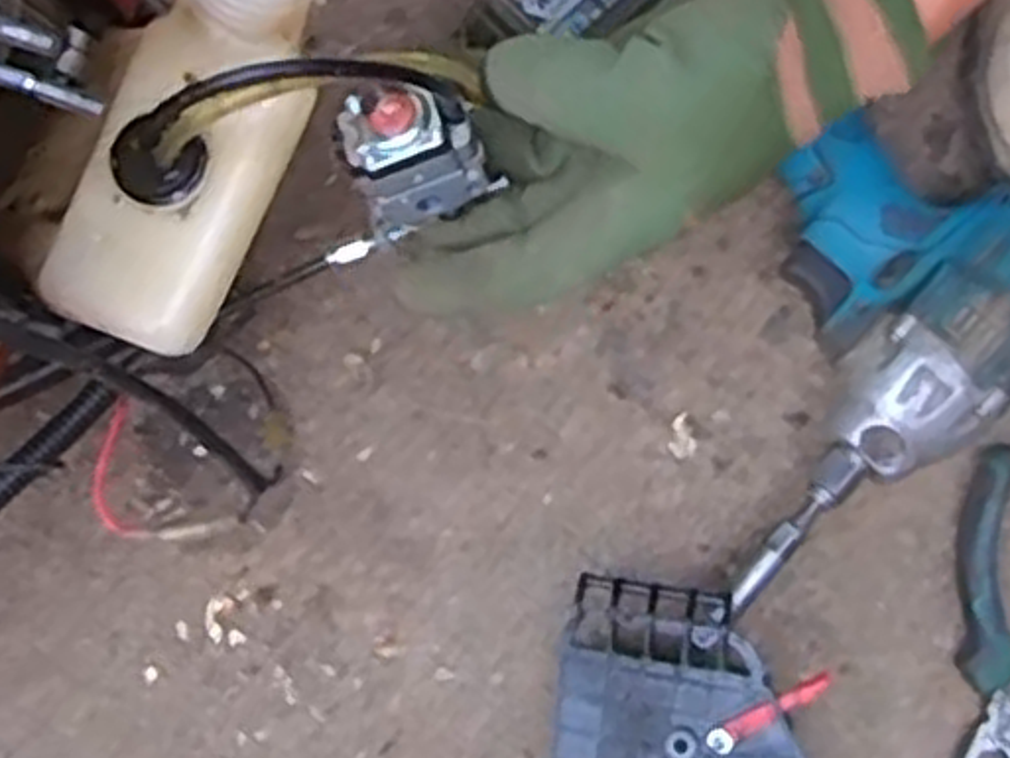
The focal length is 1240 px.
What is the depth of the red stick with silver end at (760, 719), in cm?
42.9
